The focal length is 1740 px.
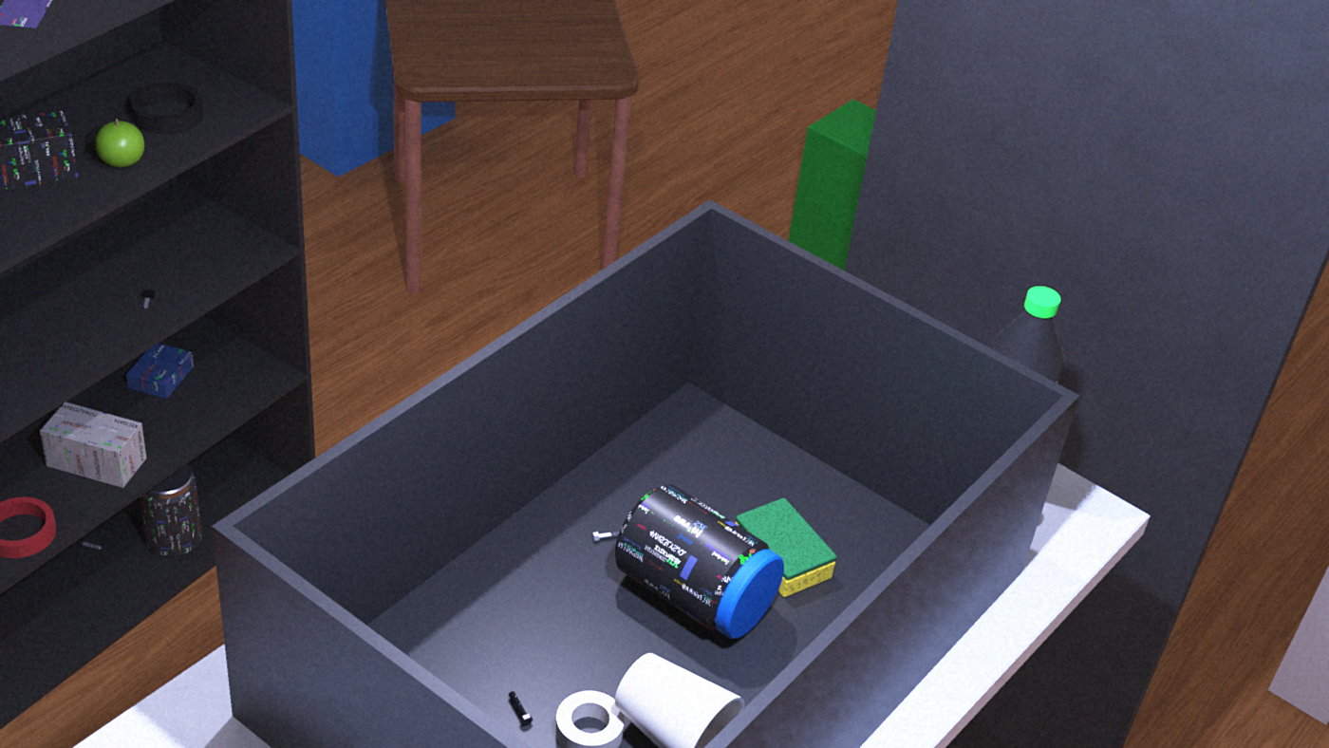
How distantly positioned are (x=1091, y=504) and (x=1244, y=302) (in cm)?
28.2

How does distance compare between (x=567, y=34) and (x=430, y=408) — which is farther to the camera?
(x=567, y=34)

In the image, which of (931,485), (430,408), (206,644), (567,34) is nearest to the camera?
(430,408)

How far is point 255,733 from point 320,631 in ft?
0.684

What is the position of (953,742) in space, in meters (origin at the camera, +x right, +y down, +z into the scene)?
(0.400, 0.511, 2.415)

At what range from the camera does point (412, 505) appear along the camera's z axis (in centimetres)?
146.6

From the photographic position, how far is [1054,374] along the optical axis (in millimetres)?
1624

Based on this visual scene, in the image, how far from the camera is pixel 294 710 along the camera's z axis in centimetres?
133.5

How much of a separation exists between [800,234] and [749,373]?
5.778 ft

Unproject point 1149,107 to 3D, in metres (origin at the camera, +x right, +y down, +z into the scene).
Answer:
(0.489, -0.268, 1.758)

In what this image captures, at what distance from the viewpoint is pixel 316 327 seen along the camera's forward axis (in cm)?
325.7

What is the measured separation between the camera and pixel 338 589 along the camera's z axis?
4.711 ft

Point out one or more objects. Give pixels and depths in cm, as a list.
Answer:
- jar (699,561): 148.3 cm

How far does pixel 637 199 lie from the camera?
3672 mm

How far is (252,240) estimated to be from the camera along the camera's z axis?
2.609m

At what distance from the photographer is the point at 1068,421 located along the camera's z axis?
1494mm

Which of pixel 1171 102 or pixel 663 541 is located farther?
pixel 1171 102

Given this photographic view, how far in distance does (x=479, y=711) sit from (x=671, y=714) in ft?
0.809
